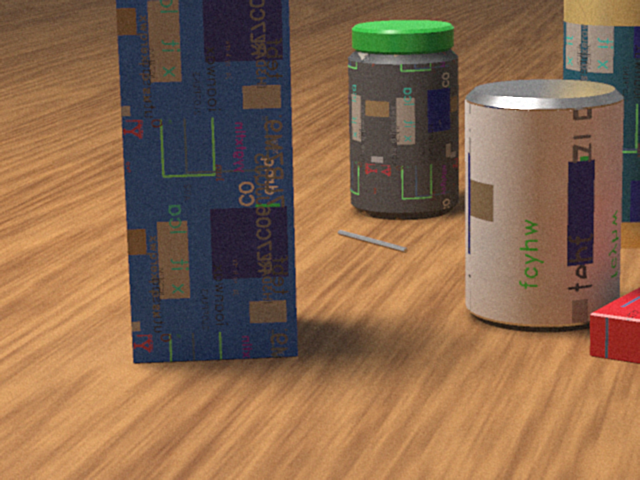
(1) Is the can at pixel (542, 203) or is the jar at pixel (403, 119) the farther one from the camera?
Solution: jar
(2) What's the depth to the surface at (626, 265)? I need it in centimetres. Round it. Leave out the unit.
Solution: 91
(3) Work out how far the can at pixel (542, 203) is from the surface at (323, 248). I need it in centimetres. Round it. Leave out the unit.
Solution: 22
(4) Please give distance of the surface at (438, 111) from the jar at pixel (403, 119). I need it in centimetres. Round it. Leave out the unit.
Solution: 2
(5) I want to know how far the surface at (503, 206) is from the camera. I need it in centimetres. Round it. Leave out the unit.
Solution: 78
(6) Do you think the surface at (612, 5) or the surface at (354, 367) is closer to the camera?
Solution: surface at (354, 367)
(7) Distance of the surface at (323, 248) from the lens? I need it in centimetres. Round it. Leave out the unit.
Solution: 97
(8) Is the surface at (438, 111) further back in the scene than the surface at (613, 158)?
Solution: yes
